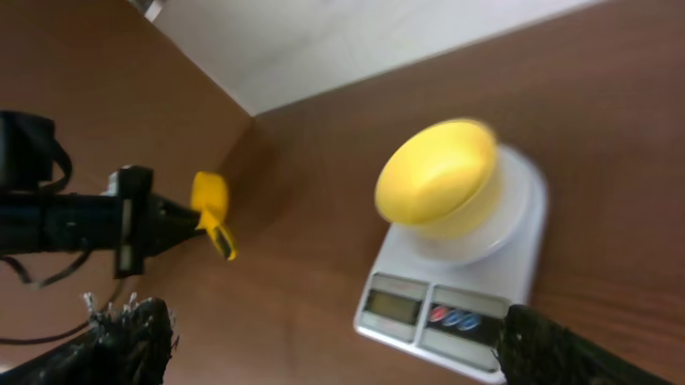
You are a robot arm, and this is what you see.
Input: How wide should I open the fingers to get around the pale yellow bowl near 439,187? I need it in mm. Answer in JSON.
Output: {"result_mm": 116}
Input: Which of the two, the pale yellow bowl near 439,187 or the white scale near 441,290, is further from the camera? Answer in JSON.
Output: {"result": "pale yellow bowl"}
